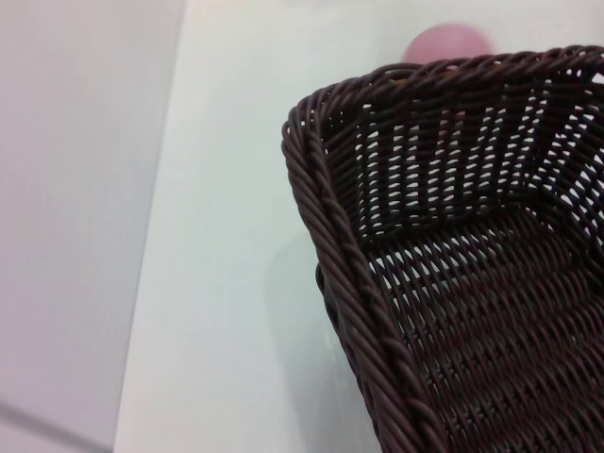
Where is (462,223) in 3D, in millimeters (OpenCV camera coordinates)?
(118, -4, 406)

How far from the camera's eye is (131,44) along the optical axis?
46.4 centimetres

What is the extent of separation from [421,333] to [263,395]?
0.366 feet

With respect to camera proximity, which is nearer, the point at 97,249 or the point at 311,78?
the point at 97,249

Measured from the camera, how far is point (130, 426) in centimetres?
38.0

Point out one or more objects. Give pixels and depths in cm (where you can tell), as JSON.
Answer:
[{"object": "basket", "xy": [444, 282], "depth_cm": 38.2}, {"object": "peach", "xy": [448, 42]}]

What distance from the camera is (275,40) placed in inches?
21.65

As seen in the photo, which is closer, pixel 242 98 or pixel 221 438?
pixel 221 438

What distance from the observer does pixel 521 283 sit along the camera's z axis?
379 mm

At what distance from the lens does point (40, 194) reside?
328 millimetres

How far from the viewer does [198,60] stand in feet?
1.81

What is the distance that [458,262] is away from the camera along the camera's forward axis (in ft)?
1.28

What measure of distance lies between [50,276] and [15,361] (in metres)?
0.06

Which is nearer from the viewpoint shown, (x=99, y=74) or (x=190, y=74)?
(x=99, y=74)

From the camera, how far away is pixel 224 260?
438mm

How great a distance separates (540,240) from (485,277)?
5.1 centimetres

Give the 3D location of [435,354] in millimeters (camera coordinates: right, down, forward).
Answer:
(85, 77, 353)

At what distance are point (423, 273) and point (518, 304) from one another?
0.06m
